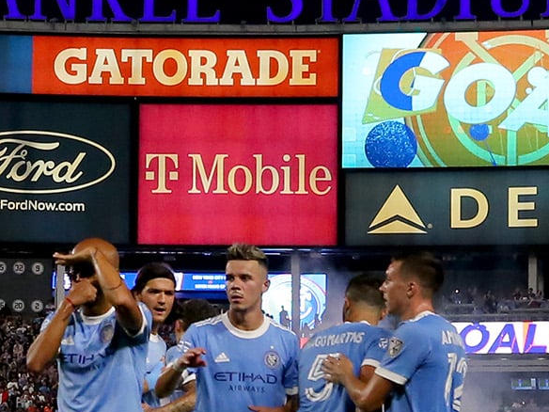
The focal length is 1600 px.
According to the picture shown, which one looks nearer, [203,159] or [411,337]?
[411,337]

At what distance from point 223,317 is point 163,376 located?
0.58 metres

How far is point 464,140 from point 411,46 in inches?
165

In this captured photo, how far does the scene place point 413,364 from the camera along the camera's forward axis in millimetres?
9108

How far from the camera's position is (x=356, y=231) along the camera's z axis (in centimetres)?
6050

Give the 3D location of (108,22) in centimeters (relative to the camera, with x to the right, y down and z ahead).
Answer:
(-652, -720, 6335)

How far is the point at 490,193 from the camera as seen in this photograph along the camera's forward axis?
2386 inches

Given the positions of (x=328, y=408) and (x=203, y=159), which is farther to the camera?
(x=203, y=159)

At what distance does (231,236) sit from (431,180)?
7786mm

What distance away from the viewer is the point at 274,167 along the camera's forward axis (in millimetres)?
60841

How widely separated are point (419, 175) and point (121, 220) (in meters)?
11.3

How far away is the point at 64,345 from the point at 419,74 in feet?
173

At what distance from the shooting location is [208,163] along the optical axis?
6087cm

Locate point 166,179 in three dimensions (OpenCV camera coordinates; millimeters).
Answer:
(-4065, -1009, 60589)

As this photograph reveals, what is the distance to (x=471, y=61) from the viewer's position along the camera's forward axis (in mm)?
61464

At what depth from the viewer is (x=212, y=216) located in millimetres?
60585

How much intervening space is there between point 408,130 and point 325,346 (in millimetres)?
51344

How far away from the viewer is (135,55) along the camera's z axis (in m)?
61.8

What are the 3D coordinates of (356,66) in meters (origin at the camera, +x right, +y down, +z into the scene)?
(3.12, -5.29, 61.60)

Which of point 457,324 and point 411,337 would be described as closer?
point 411,337

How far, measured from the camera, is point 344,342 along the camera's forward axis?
31.9 feet
